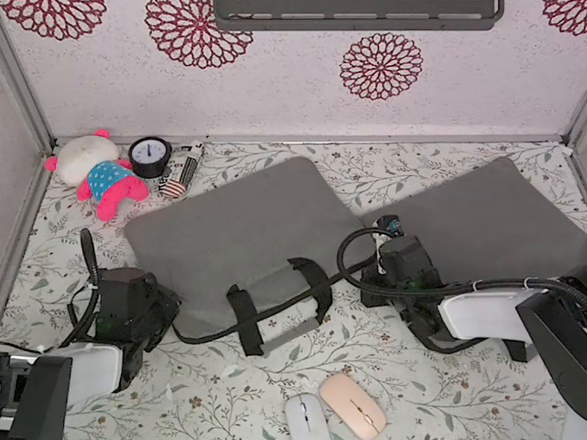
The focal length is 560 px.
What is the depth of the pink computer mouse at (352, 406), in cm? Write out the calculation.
Endpoints: (326, 375), (379, 437)
True size ≈ 12.1 cm
Size in pixels = sqrt((379 - 326)^2 + (437 - 375)^2) = 82 px
Depth = focal length * true size / size in pixels = 560 * 12.1 / 82 = 82.6 cm
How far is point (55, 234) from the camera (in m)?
1.081
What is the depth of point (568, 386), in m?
0.528
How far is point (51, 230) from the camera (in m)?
1.082
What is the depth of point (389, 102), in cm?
122.1
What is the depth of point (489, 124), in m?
1.266
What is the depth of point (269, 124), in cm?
126.2
